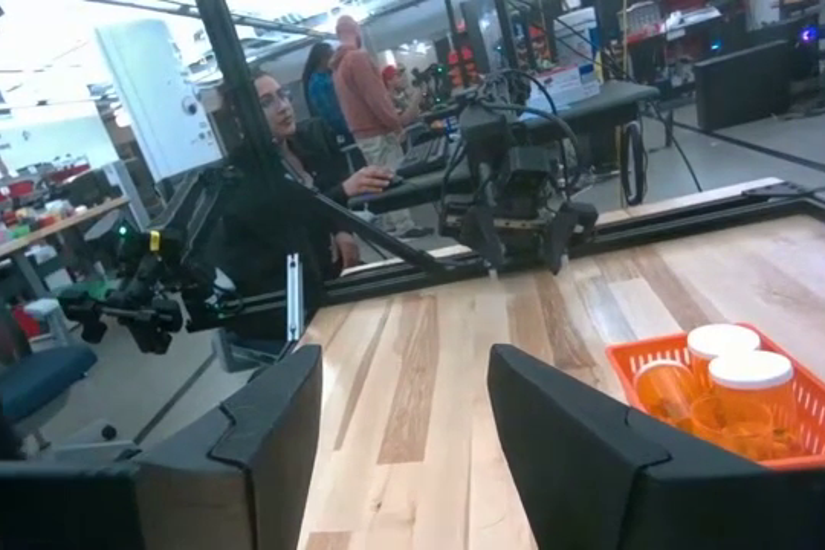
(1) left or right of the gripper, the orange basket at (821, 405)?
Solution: For alignment with the orange basket, the direction of travel is right.
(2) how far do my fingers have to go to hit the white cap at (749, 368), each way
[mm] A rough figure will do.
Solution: In the end effector's own frame, reaching the white cap at (749, 368) takes a move of 254 millimeters to the right, 119 millimeters down and 195 millimeters forward.
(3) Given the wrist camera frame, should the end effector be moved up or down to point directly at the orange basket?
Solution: In the wrist camera image, pointing straight at the orange basket requires the gripper to move down.
